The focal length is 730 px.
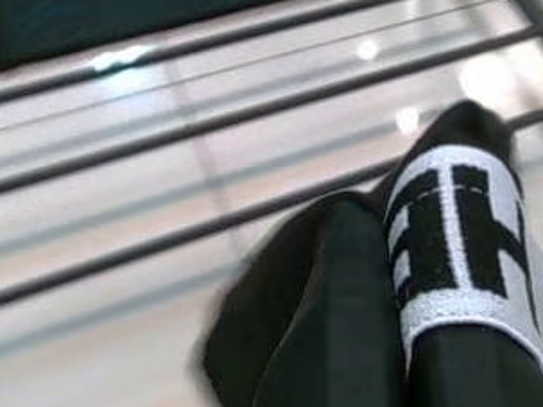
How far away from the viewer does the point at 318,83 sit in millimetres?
927

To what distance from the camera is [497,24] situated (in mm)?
988

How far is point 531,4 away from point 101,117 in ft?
1.77

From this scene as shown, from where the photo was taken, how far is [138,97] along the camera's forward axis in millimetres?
907

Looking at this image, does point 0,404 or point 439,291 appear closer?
point 439,291

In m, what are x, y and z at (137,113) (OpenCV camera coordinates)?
(-0.162, -0.111, 0.896)

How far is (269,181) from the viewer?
0.85 meters

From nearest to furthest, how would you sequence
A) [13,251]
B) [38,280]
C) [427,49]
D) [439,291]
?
1. [439,291]
2. [38,280]
3. [13,251]
4. [427,49]

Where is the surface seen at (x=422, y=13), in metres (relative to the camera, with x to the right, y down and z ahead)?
(0.214, -0.269, 0.992)

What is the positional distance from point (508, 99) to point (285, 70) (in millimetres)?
296

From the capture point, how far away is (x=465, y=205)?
81 millimetres

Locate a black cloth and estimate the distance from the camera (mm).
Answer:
(429, 343), 72 mm

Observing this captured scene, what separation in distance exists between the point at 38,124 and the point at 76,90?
0.06m

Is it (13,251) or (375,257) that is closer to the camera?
(375,257)

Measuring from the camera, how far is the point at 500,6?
100.2 cm

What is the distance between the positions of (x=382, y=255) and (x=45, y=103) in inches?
34.43

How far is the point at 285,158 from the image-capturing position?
2.860 feet

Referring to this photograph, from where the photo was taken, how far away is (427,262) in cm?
7.6
